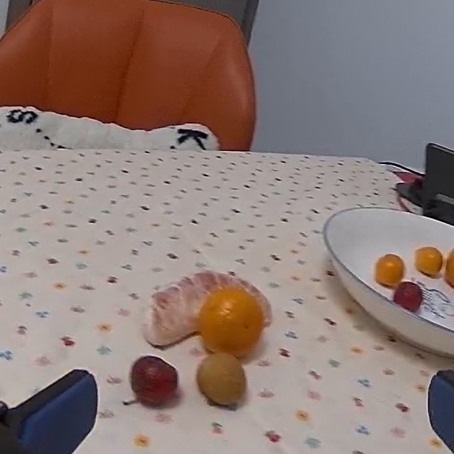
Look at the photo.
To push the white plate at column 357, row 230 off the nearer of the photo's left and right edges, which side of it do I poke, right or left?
left
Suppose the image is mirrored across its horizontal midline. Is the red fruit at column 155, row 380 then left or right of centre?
left
